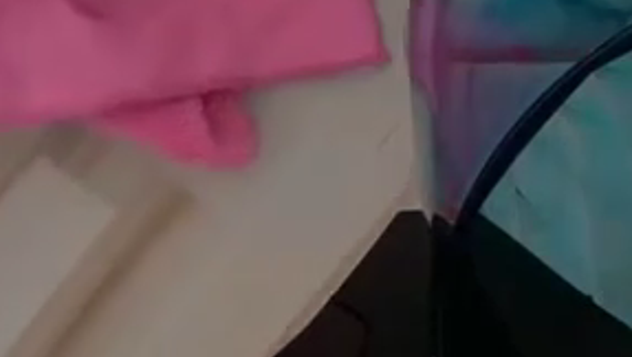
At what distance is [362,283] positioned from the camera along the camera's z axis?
8.0 centimetres

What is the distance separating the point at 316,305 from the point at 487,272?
10.46 inches

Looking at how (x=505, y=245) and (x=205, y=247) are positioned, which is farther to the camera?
(x=205, y=247)

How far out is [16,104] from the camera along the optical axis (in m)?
0.280

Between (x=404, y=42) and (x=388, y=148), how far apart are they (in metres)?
0.049

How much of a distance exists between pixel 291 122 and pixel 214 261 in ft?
0.239

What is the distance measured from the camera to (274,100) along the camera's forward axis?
1.050 feet

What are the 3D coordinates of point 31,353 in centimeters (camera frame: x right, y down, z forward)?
(-12.6, 7.8, 33.6)

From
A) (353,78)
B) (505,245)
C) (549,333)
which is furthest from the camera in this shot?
(353,78)

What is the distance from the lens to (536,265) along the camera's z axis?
8.4 centimetres

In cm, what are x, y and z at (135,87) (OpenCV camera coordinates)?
(-6.7, -3.5, 27.5)

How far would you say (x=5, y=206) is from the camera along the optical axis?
1.053 feet

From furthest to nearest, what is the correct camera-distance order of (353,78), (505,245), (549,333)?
(353,78) → (505,245) → (549,333)

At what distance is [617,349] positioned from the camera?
0.210 feet

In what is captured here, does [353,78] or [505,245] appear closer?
[505,245]

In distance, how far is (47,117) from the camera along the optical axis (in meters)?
0.282

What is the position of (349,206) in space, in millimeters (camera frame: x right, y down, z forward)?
(16, 12, 334)

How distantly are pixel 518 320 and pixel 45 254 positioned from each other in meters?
0.292

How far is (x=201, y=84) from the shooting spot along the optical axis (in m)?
0.287

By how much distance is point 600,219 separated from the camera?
0.138m

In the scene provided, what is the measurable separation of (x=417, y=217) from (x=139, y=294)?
25.4 centimetres

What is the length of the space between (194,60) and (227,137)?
3.3cm
